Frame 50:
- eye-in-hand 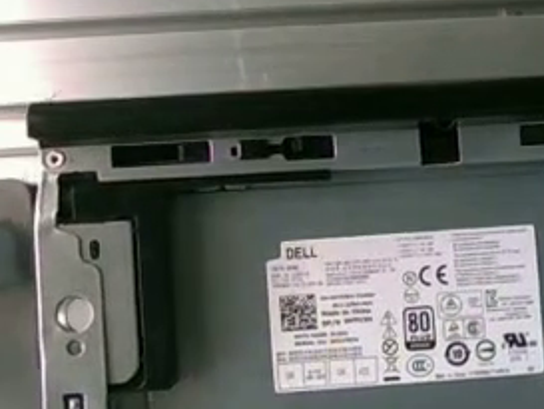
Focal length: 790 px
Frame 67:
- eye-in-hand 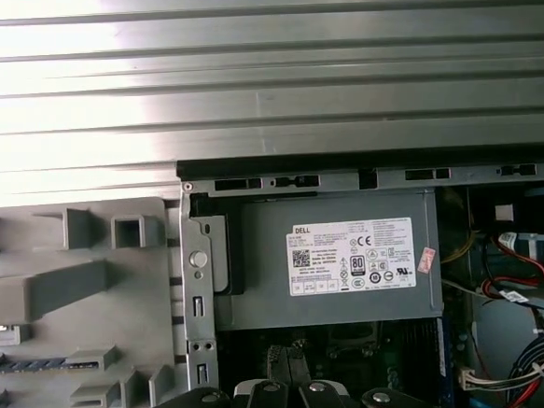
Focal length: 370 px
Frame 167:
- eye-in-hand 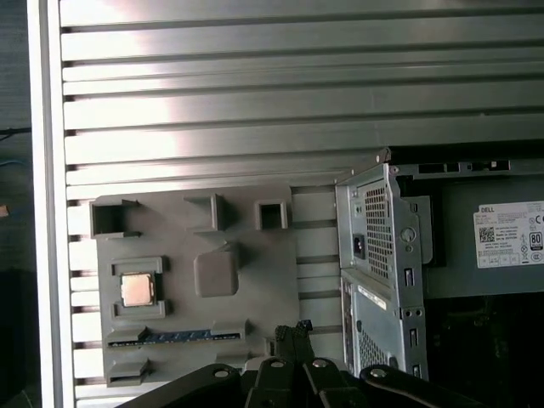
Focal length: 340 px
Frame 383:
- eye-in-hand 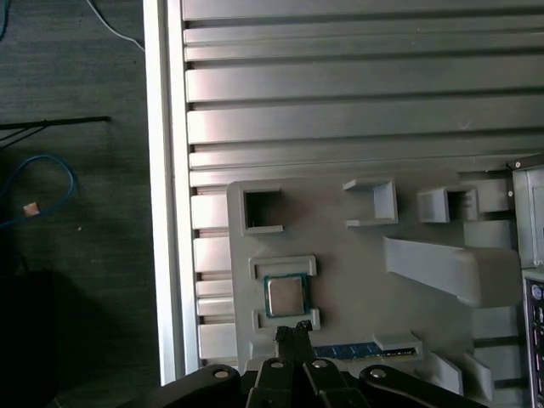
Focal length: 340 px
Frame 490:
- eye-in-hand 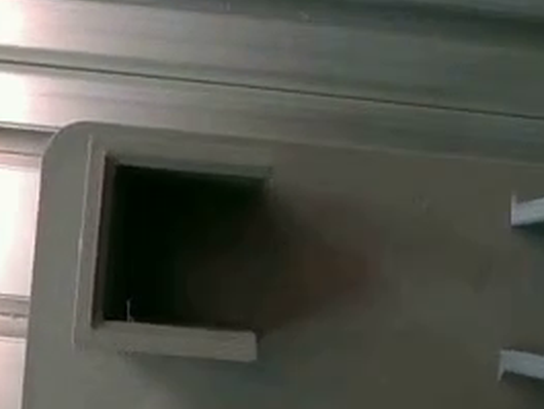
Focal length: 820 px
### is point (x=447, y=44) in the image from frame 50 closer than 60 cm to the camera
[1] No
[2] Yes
[2] Yes

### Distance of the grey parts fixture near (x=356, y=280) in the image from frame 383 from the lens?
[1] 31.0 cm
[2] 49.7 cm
[1] 31.0 cm

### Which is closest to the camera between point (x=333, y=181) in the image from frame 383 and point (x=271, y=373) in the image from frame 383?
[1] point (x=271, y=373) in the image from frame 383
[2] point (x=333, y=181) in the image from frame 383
[1] point (x=271, y=373) in the image from frame 383

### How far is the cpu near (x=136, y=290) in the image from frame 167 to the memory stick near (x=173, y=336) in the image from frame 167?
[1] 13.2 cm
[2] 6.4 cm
[2] 6.4 cm

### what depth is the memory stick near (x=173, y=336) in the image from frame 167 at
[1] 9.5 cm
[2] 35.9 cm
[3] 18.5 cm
[2] 35.9 cm

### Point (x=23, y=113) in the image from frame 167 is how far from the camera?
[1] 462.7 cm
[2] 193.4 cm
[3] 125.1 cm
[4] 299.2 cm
[3] 125.1 cm

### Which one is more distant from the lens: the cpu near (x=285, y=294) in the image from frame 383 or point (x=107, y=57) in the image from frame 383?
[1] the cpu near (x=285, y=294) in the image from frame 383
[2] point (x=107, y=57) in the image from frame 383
[2] point (x=107, y=57) in the image from frame 383

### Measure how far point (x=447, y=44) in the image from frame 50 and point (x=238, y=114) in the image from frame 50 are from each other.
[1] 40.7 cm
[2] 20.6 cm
[2] 20.6 cm

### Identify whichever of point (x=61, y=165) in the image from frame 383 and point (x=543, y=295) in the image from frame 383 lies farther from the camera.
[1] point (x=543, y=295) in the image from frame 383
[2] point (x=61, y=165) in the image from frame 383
[2] point (x=61, y=165) in the image from frame 383

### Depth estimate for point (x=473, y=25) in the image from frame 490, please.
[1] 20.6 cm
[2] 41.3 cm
[1] 20.6 cm

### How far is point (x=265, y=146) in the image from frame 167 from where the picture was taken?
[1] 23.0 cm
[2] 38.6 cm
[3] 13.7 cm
[2] 38.6 cm

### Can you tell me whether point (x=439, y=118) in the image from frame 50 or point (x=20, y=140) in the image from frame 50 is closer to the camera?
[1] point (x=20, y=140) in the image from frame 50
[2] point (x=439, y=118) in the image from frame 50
[2] point (x=439, y=118) in the image from frame 50

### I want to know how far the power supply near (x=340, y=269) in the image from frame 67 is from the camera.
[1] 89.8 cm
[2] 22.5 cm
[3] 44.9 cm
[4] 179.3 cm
[2] 22.5 cm

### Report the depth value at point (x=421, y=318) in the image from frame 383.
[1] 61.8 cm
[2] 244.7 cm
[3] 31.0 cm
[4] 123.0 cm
[3] 31.0 cm

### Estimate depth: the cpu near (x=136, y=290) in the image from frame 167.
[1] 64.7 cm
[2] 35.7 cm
[2] 35.7 cm

